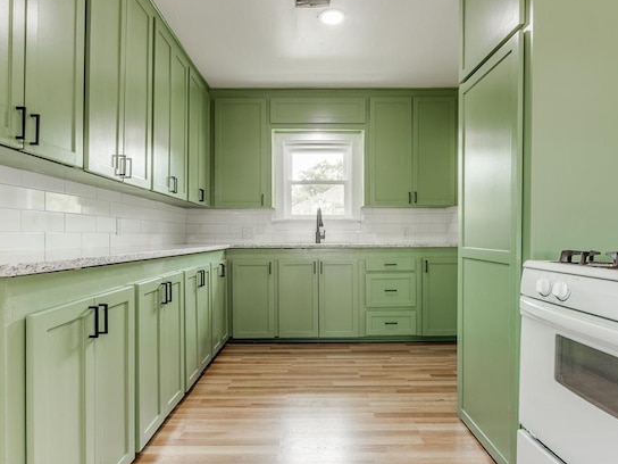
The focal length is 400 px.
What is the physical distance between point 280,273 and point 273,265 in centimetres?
10

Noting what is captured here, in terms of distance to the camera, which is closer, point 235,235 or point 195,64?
point 195,64

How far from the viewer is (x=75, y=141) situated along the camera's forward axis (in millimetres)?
1642

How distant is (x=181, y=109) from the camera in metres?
3.02

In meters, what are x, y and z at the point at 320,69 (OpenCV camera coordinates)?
(0.11, -1.38, 3.40)

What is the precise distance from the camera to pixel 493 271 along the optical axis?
1731 millimetres

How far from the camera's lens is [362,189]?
3.99 metres

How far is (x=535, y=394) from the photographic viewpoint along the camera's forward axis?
4.29 ft

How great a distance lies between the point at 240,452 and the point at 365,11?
2.55 metres

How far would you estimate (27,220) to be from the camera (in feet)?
5.94

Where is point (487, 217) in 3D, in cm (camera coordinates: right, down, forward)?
(83, -6, 180)

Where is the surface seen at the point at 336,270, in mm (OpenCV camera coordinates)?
(258, 348, 3610)

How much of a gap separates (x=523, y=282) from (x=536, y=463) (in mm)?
601

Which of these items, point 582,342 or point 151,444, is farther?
point 151,444

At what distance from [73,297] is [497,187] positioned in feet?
5.45

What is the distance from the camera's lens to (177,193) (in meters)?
2.95

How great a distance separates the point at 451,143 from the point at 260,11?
2.22 m

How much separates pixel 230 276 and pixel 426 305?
5.97 ft

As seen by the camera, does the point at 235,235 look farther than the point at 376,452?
Yes

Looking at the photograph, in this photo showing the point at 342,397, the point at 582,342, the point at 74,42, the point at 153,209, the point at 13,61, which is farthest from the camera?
the point at 153,209

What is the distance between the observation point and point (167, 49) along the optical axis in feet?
8.89

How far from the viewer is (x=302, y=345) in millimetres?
3604

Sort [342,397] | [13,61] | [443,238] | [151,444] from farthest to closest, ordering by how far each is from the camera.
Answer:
1. [443,238]
2. [342,397]
3. [151,444]
4. [13,61]
